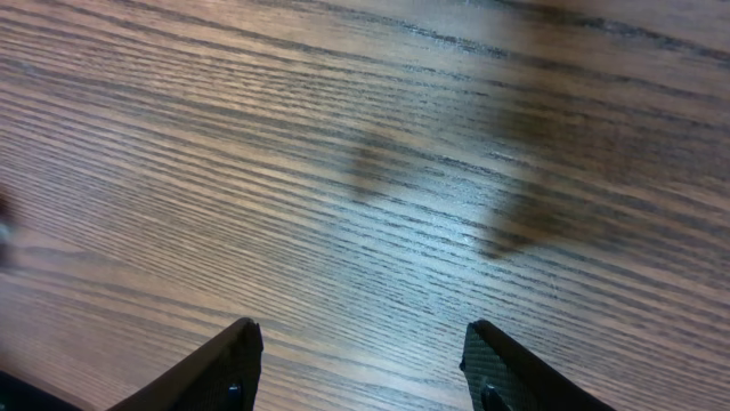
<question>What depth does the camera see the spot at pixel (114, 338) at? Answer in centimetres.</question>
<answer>Approx. 22.0 centimetres.</answer>
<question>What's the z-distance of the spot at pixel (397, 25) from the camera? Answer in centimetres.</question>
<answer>Approx. 8.8 centimetres.</answer>
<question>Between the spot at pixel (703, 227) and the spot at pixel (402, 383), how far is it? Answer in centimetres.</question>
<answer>Approx. 11.2 centimetres.</answer>
